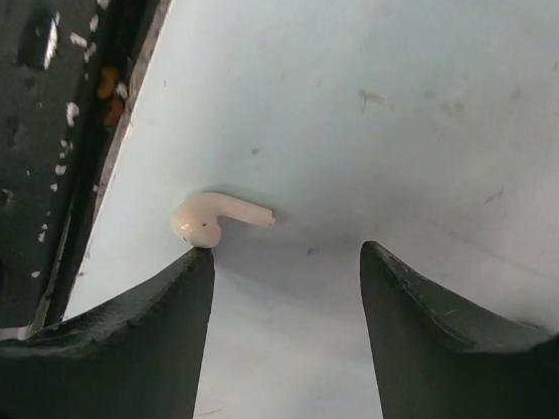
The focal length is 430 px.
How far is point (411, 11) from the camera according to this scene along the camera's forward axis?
0.346ft

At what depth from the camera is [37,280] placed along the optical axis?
0.15m

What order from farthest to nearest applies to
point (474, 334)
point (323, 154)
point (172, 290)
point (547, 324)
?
point (547, 324) → point (323, 154) → point (172, 290) → point (474, 334)

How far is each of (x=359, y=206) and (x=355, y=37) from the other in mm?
55

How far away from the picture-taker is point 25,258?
14.7 cm

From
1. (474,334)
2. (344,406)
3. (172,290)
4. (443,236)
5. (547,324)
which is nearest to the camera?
(474,334)

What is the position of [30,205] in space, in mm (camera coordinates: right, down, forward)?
(-77, -1, 134)

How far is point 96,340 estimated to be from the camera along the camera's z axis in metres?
0.07

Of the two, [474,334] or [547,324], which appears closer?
[474,334]

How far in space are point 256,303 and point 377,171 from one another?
72 millimetres

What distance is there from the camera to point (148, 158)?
12.9 cm

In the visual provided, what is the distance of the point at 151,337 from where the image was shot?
0.276 ft

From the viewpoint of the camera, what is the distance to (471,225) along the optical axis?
0.491ft

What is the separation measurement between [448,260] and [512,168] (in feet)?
0.14

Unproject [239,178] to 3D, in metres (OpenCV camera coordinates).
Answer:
(-0.012, -0.010, 0.134)

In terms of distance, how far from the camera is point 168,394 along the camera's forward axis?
95 mm

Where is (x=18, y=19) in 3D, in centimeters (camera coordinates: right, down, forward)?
(-6.2, -4.5, 10.1)

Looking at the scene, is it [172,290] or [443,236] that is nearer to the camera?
[172,290]

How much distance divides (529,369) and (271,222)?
0.10 meters

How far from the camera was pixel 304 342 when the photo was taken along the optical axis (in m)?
0.19

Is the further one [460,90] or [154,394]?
[460,90]

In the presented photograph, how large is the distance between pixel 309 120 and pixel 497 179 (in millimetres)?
66
